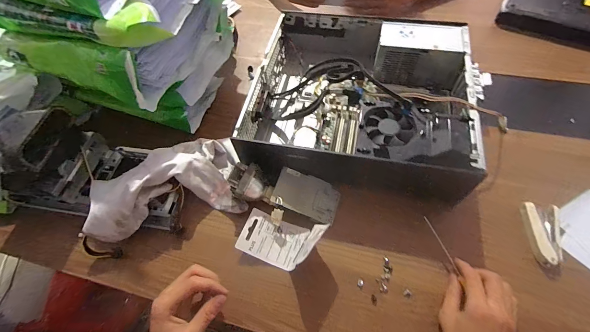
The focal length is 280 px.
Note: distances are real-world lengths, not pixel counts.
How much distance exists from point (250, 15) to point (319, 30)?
11.10 inches

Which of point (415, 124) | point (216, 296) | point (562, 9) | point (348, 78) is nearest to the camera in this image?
point (216, 296)

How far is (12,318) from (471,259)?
2.086 meters

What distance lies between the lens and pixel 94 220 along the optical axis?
430 mm

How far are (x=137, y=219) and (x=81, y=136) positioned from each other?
0.608 feet

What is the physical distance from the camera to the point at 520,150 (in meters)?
0.500

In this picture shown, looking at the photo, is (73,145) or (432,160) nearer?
(432,160)

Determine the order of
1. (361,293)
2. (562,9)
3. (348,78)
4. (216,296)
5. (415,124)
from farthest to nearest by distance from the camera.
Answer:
(562,9)
(348,78)
(415,124)
(361,293)
(216,296)

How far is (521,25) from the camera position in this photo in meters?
0.674

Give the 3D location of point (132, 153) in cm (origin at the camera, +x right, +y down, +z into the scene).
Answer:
(-28.5, -2.1, 49.4)

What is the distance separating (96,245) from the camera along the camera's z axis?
44.6cm

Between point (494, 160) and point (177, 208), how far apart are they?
0.560m

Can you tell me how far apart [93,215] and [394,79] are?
1.930 ft

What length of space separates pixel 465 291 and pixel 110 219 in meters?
0.515

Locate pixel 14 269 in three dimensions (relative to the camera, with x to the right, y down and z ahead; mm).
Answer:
(-1392, 515, 1397)

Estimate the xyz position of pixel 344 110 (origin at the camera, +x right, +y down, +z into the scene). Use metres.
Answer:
(0.096, -0.107, 0.546)

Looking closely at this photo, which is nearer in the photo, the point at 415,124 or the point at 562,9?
the point at 415,124

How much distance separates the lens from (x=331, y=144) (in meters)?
0.516

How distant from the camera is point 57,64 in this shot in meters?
0.472

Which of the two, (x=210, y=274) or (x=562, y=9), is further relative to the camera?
(x=562, y=9)

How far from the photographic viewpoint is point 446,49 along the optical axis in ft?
1.675

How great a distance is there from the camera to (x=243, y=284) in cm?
42.9

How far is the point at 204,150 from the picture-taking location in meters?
0.496
